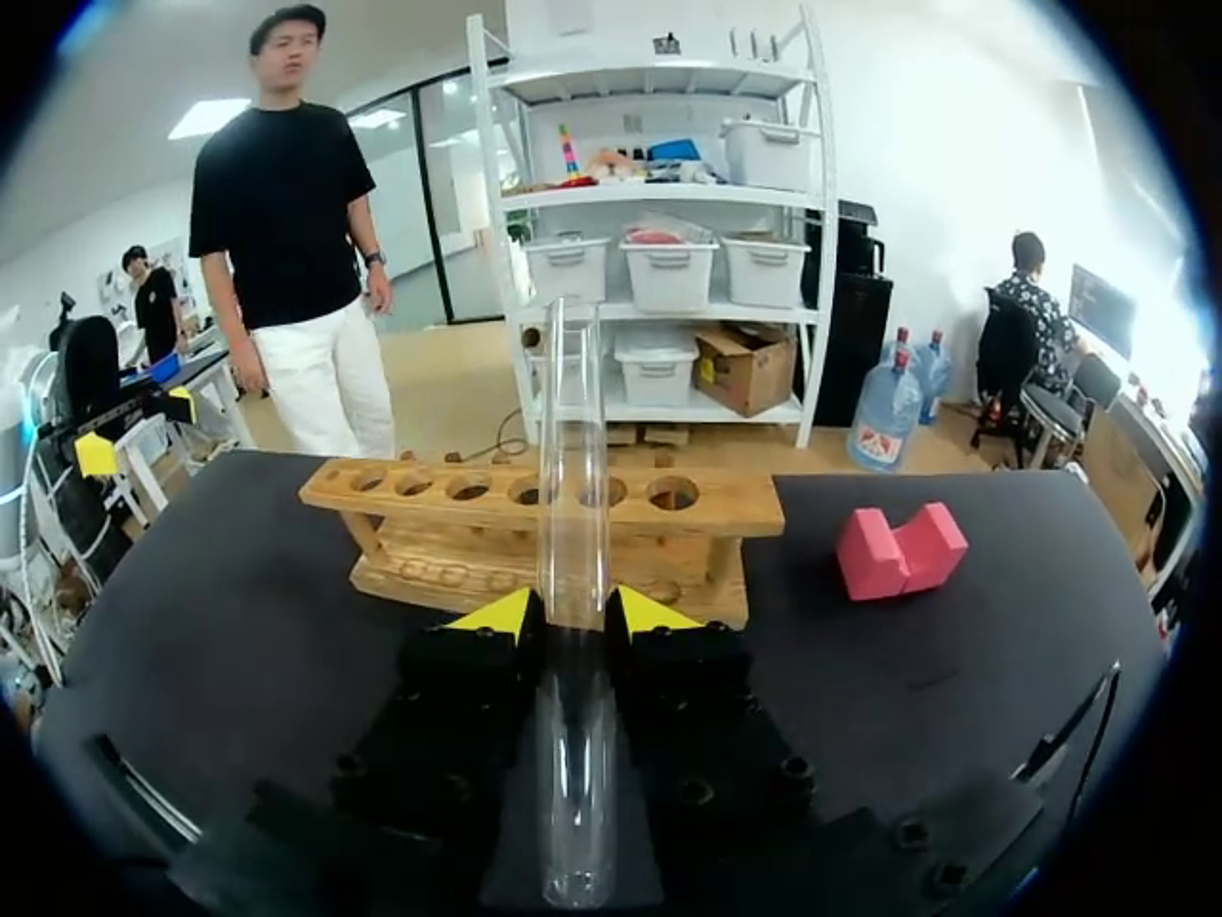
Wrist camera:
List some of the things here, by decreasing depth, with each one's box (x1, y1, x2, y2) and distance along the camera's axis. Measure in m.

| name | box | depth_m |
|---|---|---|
| white metal shelf | [527, 373, 802, 426] | 1.500 |
| white plastic bin | [615, 323, 699, 407] | 1.418 |
| cardboard box | [695, 325, 796, 416] | 1.327 |
| white metal shelf | [508, 298, 819, 327] | 1.307 |
| white plastic bin | [525, 239, 611, 304] | 1.259 |
| blue water jug | [848, 350, 922, 472] | 1.202 |
| white plastic bin | [621, 243, 718, 315] | 1.151 |
| white plastic bin | [722, 237, 810, 309] | 1.150 |
| white metal shelf | [502, 181, 823, 212] | 1.097 |
| white plastic bin | [722, 120, 821, 193] | 0.939 |
| wooden test tube rack | [300, 458, 785, 629] | 0.244 |
| pink foam block | [836, 502, 968, 602] | 0.171 |

